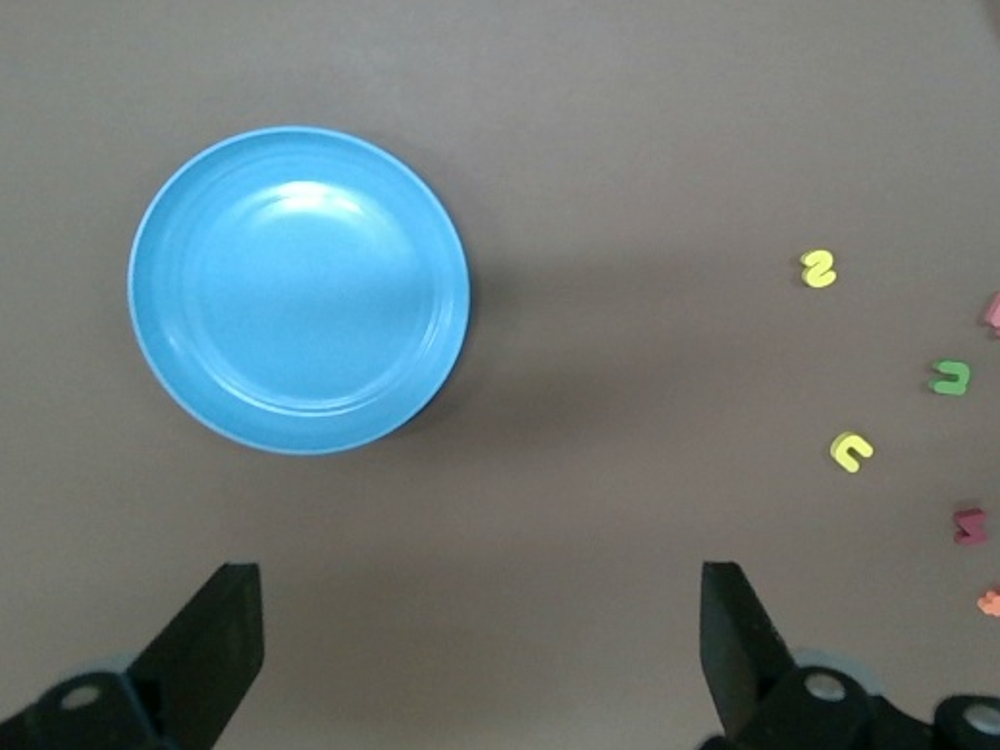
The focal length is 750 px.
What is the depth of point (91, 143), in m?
0.435
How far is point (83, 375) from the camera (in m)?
0.458
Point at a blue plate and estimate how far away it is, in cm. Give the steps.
Pixel: (299, 268)
Edges: (130, 290), (469, 290)
Span in pixels = 469 - 130 = 339 px
True span ≈ 19.6 cm
Depth = focal length × true span / span in pixels = 750 × 19.6 / 339 = 43.4 cm
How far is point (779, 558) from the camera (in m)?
0.532
